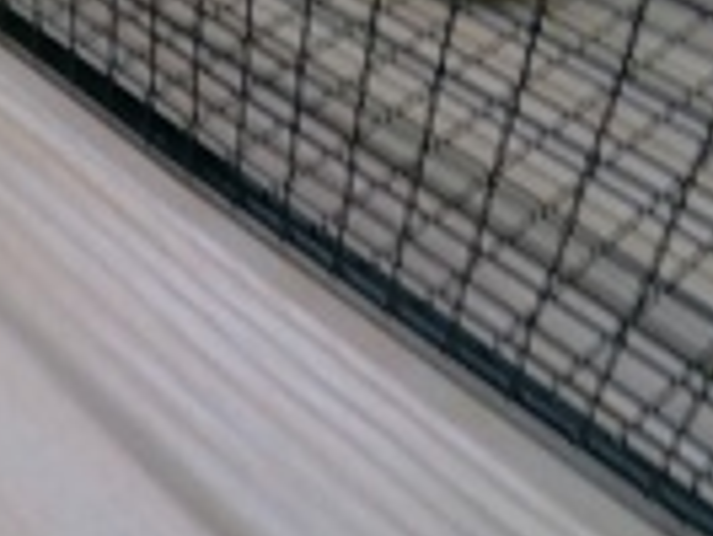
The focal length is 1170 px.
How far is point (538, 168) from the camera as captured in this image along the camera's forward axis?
0.811 ft

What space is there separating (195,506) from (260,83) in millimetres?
109

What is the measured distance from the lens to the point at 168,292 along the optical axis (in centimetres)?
21.8

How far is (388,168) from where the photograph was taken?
0.795ft

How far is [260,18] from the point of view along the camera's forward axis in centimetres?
27.7

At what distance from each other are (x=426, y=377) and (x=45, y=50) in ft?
0.377

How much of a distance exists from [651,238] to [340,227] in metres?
0.060

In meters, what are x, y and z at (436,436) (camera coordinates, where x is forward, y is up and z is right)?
(0.201, -0.029, 0.013)

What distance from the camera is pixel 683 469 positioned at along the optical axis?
0.655 ft

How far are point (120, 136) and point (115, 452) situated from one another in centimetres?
8.2

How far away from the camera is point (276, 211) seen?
22.3 cm

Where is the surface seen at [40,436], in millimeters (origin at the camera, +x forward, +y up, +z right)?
(192, -29, -54)

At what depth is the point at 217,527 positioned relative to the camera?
0.603ft

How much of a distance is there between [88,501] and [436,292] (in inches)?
2.93

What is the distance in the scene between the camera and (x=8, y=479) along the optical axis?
18.5 centimetres

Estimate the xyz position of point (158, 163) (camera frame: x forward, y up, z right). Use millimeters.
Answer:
(244, 22, -42)

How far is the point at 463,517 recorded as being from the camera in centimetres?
19.1
